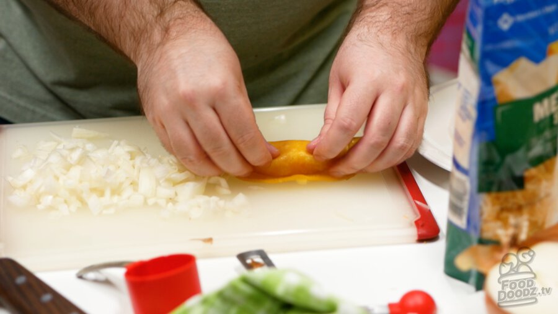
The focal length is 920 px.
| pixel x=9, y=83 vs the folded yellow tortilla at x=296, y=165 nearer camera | the folded yellow tortilla at x=296, y=165 |
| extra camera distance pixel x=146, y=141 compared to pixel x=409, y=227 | 15 cm |
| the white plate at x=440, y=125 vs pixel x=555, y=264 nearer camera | pixel x=555, y=264 |
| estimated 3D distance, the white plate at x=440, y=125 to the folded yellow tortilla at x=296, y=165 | 17 cm |
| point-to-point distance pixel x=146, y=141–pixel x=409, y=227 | 30 cm |
